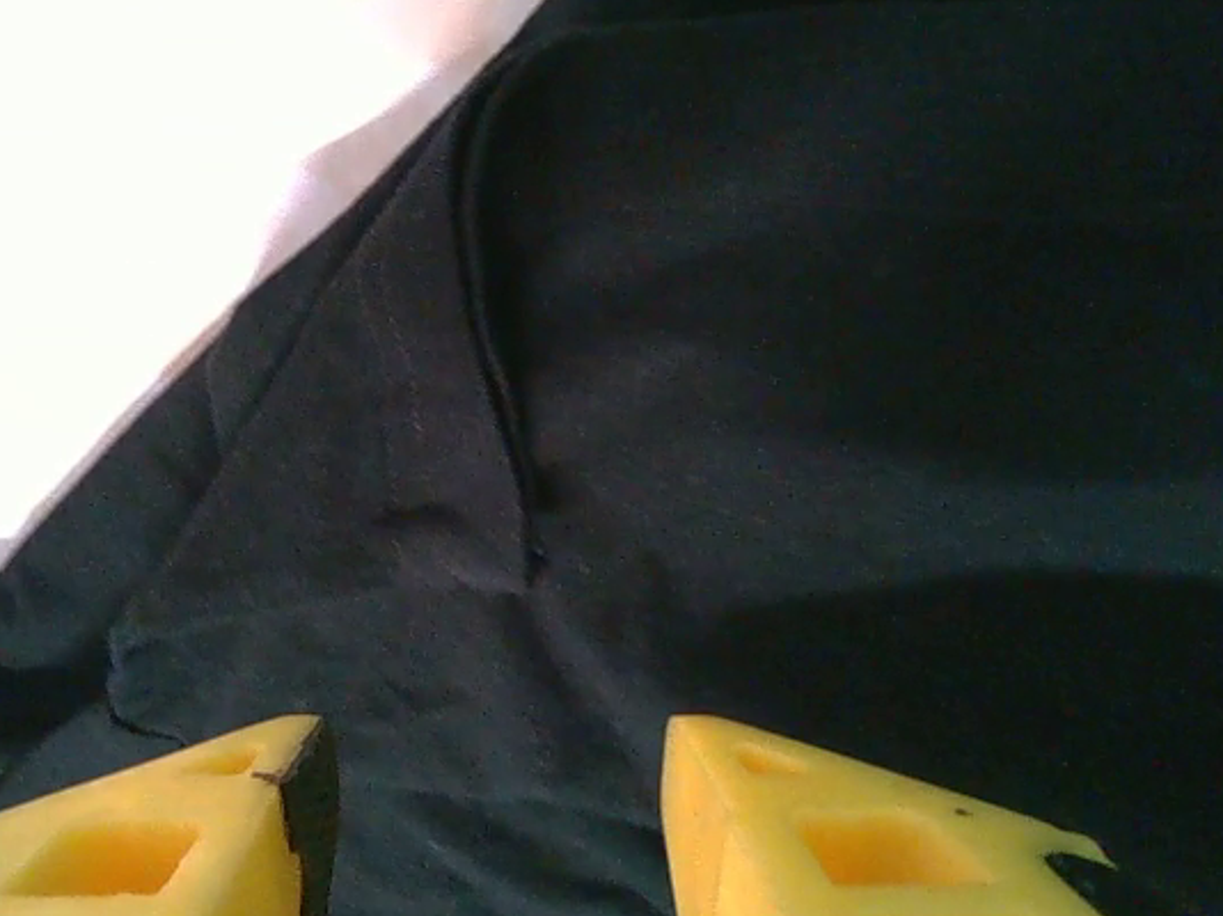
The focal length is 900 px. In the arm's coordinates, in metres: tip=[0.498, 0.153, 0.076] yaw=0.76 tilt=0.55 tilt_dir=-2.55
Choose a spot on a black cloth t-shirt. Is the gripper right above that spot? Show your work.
Black cloth t-shirt: at (759, 369)
Going straight down, the gripper lands at: (668, 559)
Gap right in the image ≈ 0.010 m
Gap up in the image ≈ 0.031 m
Image right, in the arm's axes = (cos(yaw), sin(yaw)) = (cos(0.76), sin(0.76)) = (0.725, 0.689)
Image up, in the arm's axes = (-sin(yaw), cos(yaw)) = (-0.689, 0.725)
Move = gap right · image right + gap up · image up = 0.010 · (0.725, 0.689) + 0.031 · (-0.689, 0.725) = (-0.014, 0.029) m
Goal = tip + move = (0.498, 0.153) + (-0.014, 0.029) = (0.484, 0.182) m
Length of the move = √((-0.014)² + 0.029²) = 0.032 m
Lined up (within 0.02 m)? 0.032 ≥ 0.02, so no
